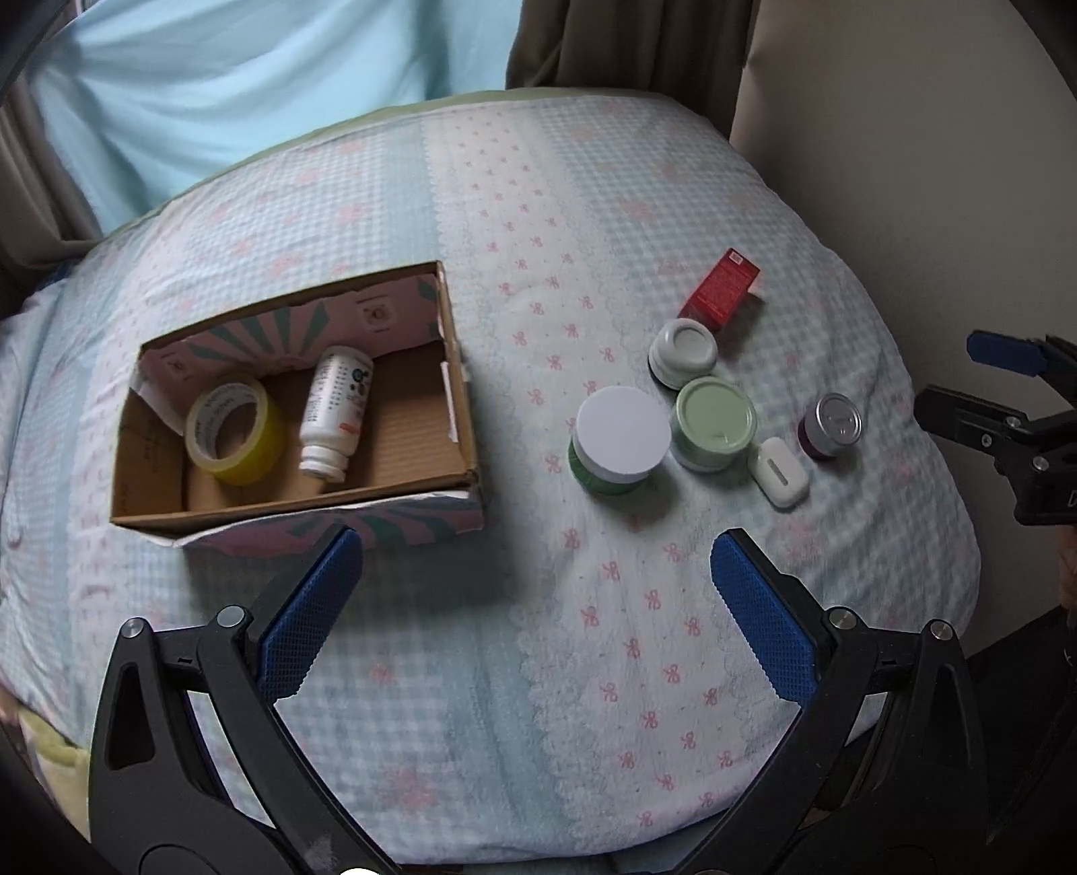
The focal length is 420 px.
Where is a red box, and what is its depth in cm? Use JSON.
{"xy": [712, 305], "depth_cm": 34.3}
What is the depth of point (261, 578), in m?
0.266
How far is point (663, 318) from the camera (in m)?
0.381
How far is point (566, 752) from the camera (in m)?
0.217
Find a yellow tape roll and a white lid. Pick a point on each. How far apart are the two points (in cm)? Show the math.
Yellow tape roll: at (237, 390), depth ≈ 30.9 cm
White lid: at (622, 429), depth ≈ 28.1 cm
Offset in the image plane ≈ 33.8 cm
Depth offset = 30.9 − 28.1 = 2.8 cm
Total distance = √(offset in the image plane² + depth offset²) = √(33.8² + 2.8²) = 33.9 cm
